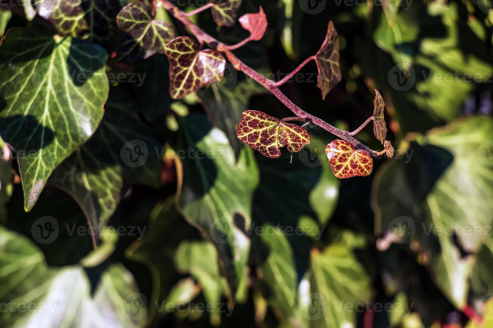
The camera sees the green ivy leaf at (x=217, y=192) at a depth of 230 millimetres.
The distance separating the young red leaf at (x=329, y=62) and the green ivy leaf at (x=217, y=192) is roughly 70 millimetres.
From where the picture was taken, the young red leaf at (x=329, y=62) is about 194 millimetres away.
